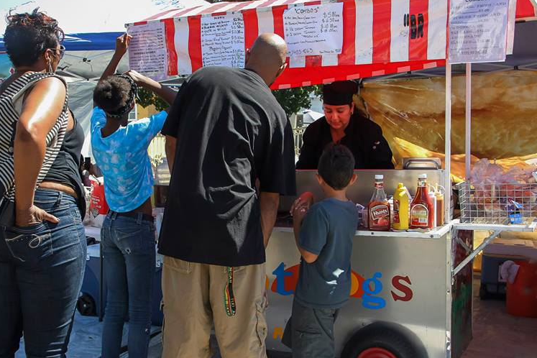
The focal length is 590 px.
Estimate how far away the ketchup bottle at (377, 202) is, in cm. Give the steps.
Endpoints: (378, 174), (378, 230)
Physical span ≈ 29.3 cm
Span in the image = 230 - 174 = 56 px
Distance from the camera = focal length * physical span / span in the image = 590 * 29.3 / 56 = 308.7 cm
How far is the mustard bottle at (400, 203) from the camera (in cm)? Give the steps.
Endpoints: (402, 183), (401, 230)
Physical span ≈ 24.7 cm
Span in the image = sqrt((402 - 401)^2 + (230 - 183)^2) = 47 px
Distance from the camera = focal length * physical span / span in the image = 590 * 24.7 / 47 = 310.1 cm
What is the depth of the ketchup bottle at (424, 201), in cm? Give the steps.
Endpoints: (422, 174), (422, 229)
Physical span ≈ 28.2 cm
Span in the image = 229 - 174 = 55 px
Distance from the camera = focal length * physical span / span in the image = 590 * 28.2 / 55 = 302.5 cm
